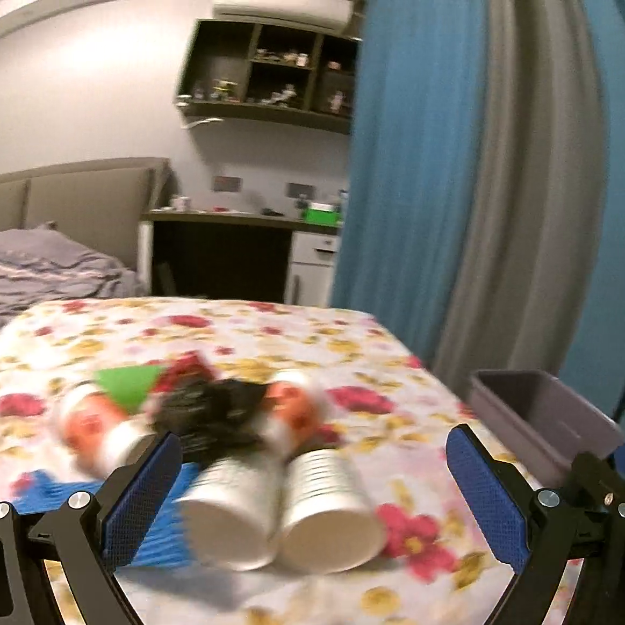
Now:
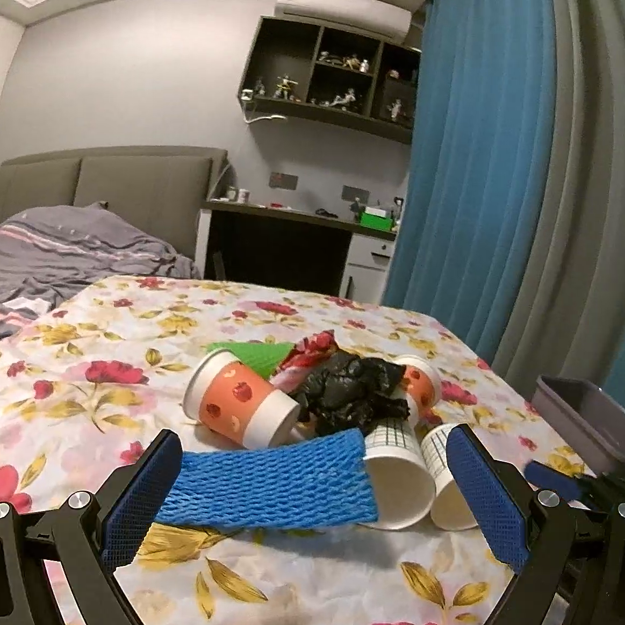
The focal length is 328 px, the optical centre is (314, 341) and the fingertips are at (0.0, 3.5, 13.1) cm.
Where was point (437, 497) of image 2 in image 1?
[287, 537]
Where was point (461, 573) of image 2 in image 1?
[319, 624]
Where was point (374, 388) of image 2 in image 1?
[217, 416]
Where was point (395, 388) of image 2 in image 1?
[254, 412]
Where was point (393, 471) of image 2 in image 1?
[207, 513]
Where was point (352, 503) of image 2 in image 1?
[162, 547]
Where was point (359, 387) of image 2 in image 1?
[194, 416]
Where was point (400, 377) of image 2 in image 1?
[260, 399]
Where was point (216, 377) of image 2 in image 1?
[70, 411]
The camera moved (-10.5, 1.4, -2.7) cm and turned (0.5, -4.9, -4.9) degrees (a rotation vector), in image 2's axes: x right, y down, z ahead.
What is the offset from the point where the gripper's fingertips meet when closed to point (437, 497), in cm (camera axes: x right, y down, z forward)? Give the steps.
In image 1: (287, 537)
Lens distortion: too large to triangulate
Estimated depth: about 20.3 cm
Right of the camera: about 8.7 cm
Down from the camera: about 11.1 cm
Offset = (right, down, depth) - fingertips = (8.7, 11.1, 20.3) - (0.0, 3.5, 13.1) = (8.7, 7.6, 7.2) cm
If I closed now, would that point be between the fingertips? no
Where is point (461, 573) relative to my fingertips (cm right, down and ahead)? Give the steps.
In image 1: (319, 624)
Lens distortion: too large to triangulate
Estimated depth: about 17.6 cm
Right of the camera: about 10.6 cm
Down from the camera: about 16.8 cm
Offset = (right, down, depth) - fingertips = (10.6, 16.8, 17.6) - (0.0, 3.5, 13.1) = (10.6, 13.3, 4.5) cm
If I closed now, would that point be between the fingertips? no
